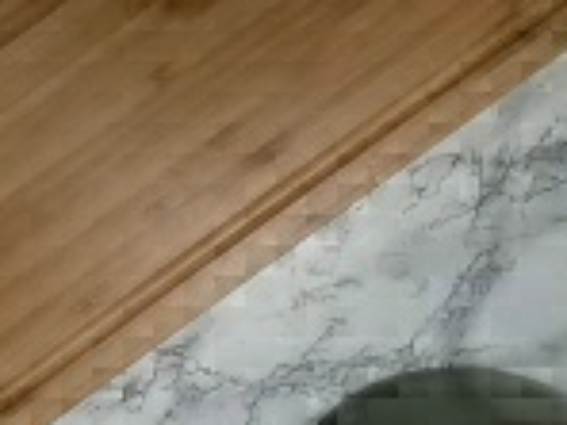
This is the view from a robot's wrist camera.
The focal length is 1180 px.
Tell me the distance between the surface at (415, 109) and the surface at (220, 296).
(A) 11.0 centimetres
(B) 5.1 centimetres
A
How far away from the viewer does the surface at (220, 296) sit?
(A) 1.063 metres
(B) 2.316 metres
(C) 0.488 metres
C
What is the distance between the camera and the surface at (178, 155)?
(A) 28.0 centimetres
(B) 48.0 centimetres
B
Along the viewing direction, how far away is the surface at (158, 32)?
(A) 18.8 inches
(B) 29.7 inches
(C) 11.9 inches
A
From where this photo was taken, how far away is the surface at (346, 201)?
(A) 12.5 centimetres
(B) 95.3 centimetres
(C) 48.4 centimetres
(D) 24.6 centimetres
C
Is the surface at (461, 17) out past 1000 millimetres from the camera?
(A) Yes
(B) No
B
